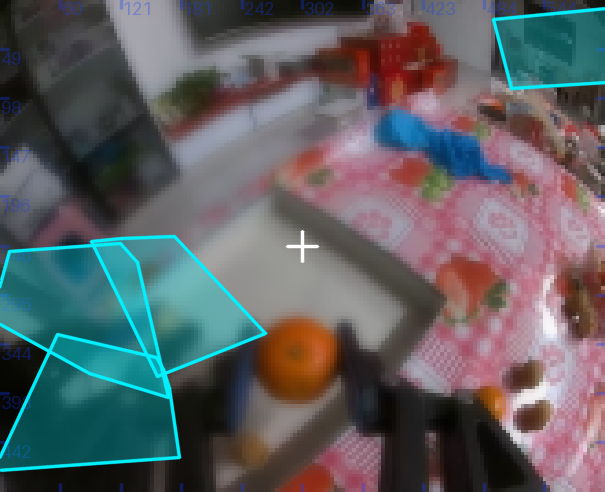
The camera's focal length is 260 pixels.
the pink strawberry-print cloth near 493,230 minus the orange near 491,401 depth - 126 mm
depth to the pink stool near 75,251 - 872 mm
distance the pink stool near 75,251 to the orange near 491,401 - 1420 mm
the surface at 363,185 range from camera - 321 mm
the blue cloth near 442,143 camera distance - 341 mm
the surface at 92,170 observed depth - 978 mm
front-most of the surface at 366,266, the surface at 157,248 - the surface at 366,266
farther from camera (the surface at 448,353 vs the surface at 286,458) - the surface at 448,353
